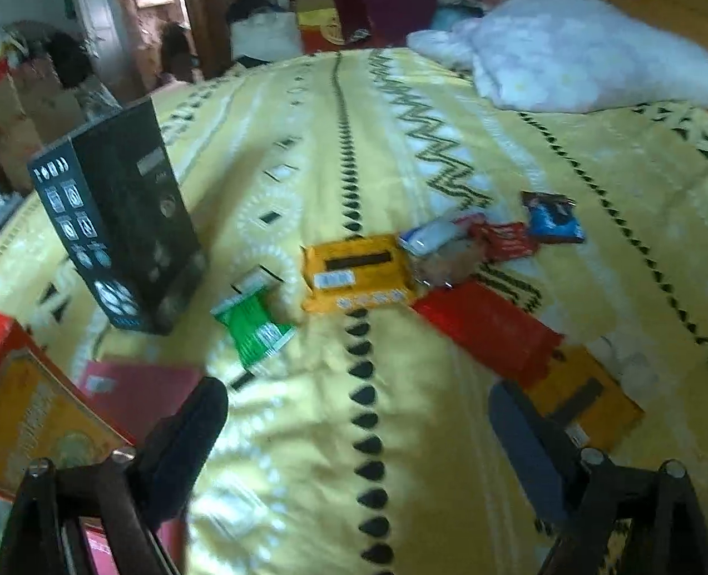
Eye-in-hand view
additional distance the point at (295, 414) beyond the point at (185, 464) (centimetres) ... 14.4
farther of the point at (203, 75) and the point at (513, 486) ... point at (203, 75)
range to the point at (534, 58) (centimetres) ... 50.8
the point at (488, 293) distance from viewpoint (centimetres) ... 26.3
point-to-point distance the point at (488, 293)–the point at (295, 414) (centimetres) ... 17.6
